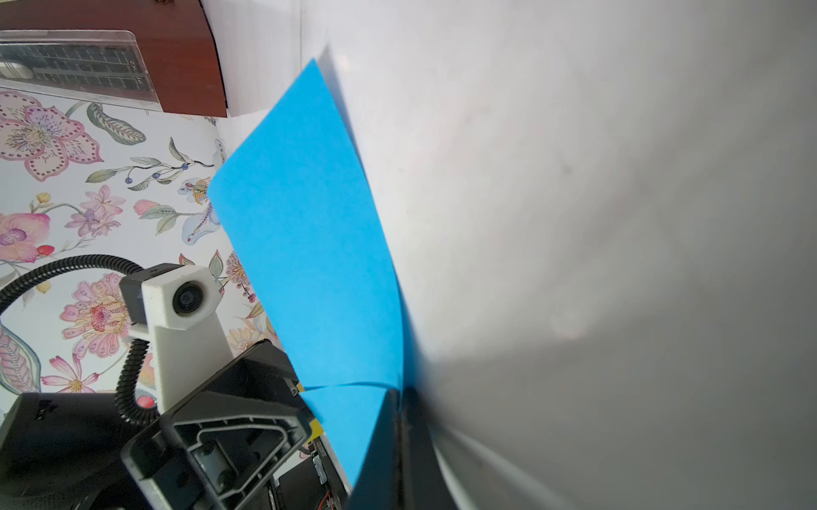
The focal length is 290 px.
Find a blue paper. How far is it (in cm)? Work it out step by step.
Location: (290, 195)
Endpoints: (260, 124), (375, 383)
Span in the image = √((375 − 260)² + (383 − 124)²) = 283 px
True span ≈ 9.2 cm
Distance = focal length × true span ÷ span in the image = 290 × 9.2 ÷ 283 = 9.4 cm
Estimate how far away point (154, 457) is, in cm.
16.1
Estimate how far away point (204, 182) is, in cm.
67.1
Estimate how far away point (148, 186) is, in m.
0.621
